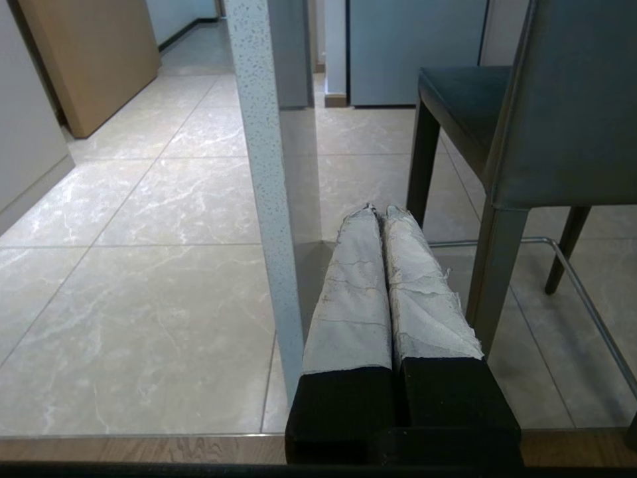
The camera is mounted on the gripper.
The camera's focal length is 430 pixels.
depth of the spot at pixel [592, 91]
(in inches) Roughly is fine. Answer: 15in, roughly.
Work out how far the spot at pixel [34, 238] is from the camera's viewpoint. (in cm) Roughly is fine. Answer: The camera is 136cm from the spot at pixel [34, 238].
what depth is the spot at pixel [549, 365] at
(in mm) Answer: The depth is 907mm.
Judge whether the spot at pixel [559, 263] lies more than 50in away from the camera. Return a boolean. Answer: false
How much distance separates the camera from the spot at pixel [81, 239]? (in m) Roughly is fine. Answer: 1.34m.
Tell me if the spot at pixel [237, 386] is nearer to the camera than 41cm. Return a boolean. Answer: false
